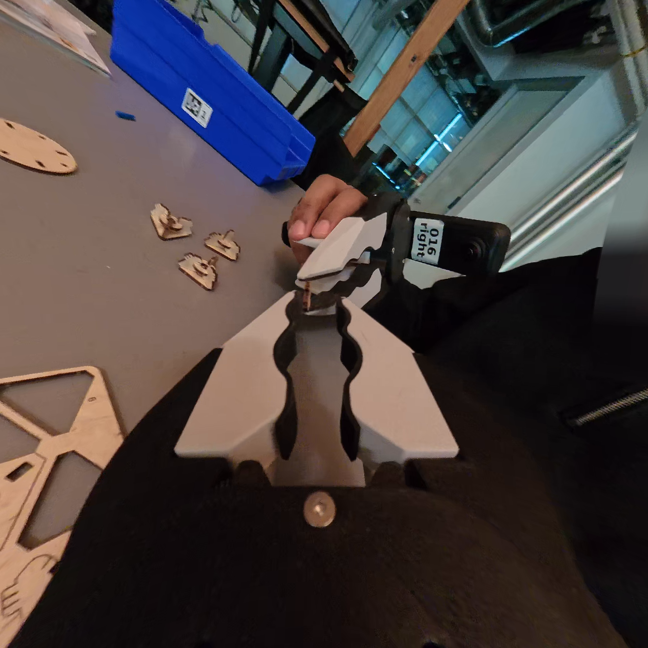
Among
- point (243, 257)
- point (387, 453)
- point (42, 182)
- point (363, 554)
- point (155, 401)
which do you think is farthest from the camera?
point (243, 257)

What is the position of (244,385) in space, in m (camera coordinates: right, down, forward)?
(-0.024, 0.018, 0.081)

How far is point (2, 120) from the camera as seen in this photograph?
0.191 meters

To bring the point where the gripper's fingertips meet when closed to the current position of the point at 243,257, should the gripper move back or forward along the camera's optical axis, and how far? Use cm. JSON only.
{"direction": "forward", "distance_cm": 13.4}

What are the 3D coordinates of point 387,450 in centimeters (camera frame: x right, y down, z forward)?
(1.6, 3.1, 6.6)

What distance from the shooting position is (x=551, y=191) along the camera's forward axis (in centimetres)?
260.9

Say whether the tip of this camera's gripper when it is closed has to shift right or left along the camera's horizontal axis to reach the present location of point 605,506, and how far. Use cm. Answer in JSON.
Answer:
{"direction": "right", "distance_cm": 21.0}

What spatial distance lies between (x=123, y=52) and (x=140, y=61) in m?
0.025

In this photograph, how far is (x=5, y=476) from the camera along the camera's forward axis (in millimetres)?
91

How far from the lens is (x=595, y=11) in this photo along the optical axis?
86.52 inches

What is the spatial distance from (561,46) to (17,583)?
14.486 feet

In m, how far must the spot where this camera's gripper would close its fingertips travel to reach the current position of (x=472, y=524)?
0.119

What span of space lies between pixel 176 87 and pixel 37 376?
18.93 inches

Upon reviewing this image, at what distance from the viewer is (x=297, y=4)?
3.837 feet

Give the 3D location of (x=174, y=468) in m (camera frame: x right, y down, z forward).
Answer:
(-0.033, 0.032, 0.060)

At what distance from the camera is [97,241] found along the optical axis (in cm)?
18.1

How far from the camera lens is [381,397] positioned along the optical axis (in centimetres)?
7.7

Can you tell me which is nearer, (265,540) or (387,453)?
(265,540)

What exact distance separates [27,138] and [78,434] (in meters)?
0.229

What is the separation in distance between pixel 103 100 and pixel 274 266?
270 mm

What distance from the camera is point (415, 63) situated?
85.36 inches

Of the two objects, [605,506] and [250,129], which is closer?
[605,506]

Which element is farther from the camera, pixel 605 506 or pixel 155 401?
pixel 605 506

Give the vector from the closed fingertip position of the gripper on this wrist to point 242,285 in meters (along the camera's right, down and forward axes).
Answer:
(-0.076, -0.021, 0.101)

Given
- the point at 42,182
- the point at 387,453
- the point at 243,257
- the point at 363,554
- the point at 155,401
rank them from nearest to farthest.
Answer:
the point at 363,554 → the point at 387,453 → the point at 155,401 → the point at 42,182 → the point at 243,257

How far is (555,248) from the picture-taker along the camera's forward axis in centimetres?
252.7

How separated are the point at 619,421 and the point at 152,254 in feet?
1.309
